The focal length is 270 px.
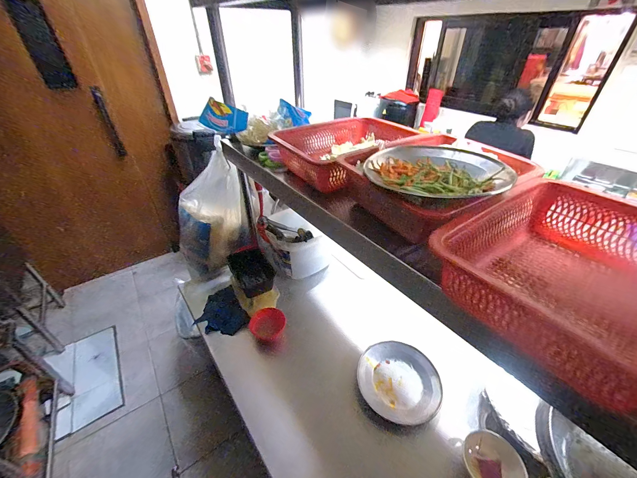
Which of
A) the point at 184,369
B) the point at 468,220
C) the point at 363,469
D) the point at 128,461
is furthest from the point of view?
the point at 184,369

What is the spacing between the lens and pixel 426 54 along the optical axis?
2201 millimetres

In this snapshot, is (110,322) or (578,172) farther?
(110,322)

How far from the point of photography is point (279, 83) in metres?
0.825

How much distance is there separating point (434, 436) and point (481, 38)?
2.484 metres

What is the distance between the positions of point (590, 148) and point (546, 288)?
186.1 cm

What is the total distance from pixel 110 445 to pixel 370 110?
9.605 ft

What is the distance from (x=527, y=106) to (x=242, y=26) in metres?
1.539

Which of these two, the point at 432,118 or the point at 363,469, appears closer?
the point at 363,469

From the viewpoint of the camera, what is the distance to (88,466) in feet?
3.950

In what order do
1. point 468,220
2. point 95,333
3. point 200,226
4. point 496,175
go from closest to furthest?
point 468,220
point 496,175
point 200,226
point 95,333

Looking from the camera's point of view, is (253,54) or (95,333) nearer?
(253,54)

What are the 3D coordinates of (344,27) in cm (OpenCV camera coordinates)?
(21.3, -170.4, 220.2)

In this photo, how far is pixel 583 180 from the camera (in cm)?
157.1

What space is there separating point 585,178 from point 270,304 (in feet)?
6.293

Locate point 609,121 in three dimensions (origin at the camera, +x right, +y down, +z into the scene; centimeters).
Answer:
(156.5, -62.9, 146.9)

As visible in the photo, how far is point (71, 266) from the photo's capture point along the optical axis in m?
1.936

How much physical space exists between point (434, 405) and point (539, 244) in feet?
1.452

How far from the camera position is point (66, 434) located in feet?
4.210

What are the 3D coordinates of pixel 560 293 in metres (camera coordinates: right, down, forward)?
(0.296, 0.067, 0.335)

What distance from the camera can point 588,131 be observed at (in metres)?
1.553

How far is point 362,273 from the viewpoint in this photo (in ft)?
3.491

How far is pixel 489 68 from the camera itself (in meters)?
1.996
